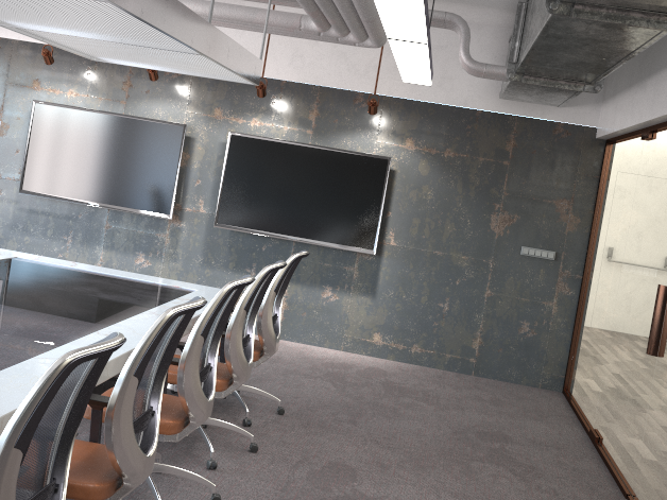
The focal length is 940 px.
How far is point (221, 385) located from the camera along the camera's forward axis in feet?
17.6

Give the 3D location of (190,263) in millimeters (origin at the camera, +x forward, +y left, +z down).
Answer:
(9438, 1433, 137)

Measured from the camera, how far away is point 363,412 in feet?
23.2

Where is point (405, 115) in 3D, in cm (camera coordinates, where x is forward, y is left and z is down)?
(910, -70, -131)

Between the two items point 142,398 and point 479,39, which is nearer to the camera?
point 142,398

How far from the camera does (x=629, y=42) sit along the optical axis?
5.11 m

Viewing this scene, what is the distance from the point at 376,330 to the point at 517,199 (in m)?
1.87

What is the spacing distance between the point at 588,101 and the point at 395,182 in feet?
6.48

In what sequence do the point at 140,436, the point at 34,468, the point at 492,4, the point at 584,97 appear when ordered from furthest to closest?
1. the point at 584,97
2. the point at 492,4
3. the point at 140,436
4. the point at 34,468

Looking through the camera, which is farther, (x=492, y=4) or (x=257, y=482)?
(x=492, y=4)

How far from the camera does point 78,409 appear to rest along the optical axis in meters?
2.86

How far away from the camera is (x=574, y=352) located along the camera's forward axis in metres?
8.96

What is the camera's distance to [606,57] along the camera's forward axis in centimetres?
571

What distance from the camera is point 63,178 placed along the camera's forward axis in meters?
9.41

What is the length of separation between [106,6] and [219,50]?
63.9 inches

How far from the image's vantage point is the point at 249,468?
17.6 feet

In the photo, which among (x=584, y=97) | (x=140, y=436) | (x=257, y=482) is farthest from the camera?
(x=584, y=97)

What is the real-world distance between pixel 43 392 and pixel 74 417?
0.44 m

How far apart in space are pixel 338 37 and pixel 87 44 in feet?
6.92

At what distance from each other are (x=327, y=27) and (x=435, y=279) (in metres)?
3.01

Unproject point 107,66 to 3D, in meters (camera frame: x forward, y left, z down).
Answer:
(9.41, 2.28, -1.86)

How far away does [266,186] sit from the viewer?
917 cm

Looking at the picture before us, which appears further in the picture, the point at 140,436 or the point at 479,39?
the point at 479,39
